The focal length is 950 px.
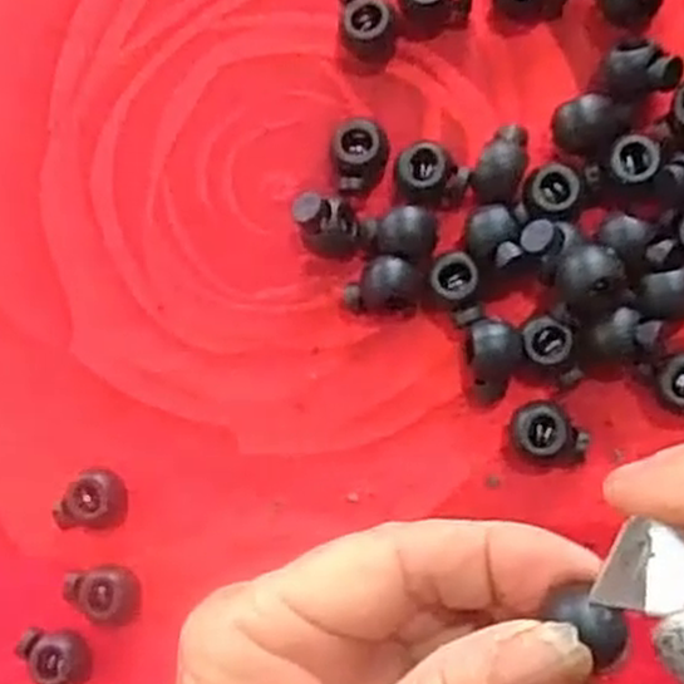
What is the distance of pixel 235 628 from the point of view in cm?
18.9

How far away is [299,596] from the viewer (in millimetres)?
190

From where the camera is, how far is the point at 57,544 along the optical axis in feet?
0.837

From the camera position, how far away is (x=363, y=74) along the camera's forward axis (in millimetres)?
259

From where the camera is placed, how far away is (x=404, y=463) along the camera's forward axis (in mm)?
247

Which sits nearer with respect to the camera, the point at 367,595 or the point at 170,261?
the point at 367,595

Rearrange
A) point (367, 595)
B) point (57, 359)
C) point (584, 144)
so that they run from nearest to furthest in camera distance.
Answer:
point (367, 595) < point (584, 144) < point (57, 359)

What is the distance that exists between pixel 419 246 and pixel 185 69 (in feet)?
0.278

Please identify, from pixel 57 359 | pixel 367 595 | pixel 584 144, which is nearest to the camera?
pixel 367 595

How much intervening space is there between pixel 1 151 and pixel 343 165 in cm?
9.9

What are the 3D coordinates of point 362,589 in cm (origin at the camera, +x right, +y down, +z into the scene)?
(0.4, 5.0, 19.1)

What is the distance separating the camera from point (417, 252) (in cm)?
24.1

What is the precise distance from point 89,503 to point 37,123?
0.353 ft

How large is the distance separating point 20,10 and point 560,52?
5.87 inches

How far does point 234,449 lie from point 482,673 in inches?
4.05

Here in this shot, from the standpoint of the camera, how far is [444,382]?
24.8 centimetres

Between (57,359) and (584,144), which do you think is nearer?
(584,144)

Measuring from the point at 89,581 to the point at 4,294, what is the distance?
0.084 metres

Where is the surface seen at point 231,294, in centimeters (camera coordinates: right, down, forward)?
(-3.0, -1.3, 25.8)

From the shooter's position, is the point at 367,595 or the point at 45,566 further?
the point at 45,566

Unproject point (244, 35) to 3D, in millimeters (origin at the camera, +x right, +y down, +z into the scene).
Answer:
(-27, -84, 266)

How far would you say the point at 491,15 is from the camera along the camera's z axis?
0.255m

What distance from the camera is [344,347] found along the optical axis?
0.828ft
